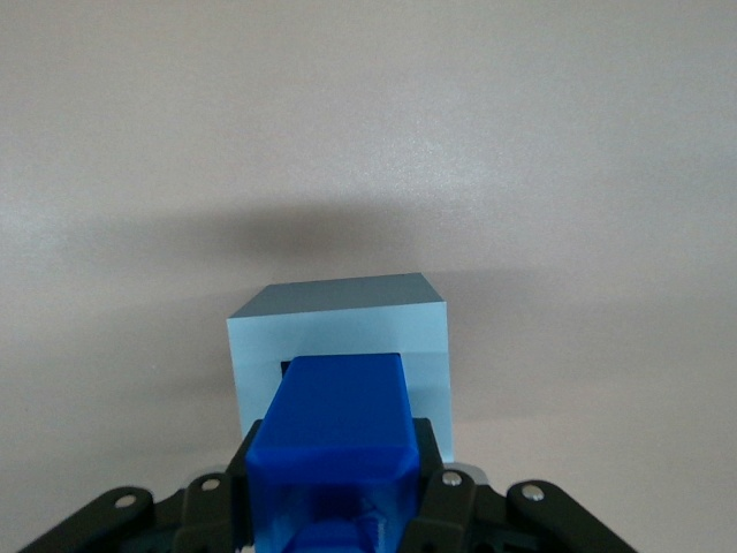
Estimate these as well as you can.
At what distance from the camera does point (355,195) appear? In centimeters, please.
25.2 cm from the camera.
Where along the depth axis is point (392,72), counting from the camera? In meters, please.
It's 0.241 m away.
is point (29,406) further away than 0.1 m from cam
Yes.
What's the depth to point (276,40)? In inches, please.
It's 9.4 in away.
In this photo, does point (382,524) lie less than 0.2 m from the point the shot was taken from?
Yes.
